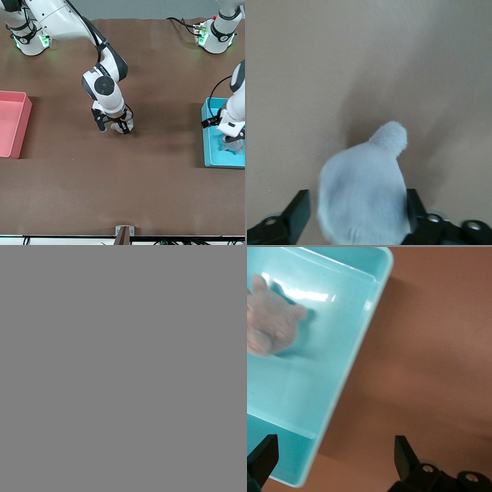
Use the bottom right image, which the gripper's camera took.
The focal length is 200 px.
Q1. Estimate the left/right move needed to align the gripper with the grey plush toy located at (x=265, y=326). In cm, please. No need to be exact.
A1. 9 cm left

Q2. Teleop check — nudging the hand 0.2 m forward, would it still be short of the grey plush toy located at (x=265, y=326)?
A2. nope

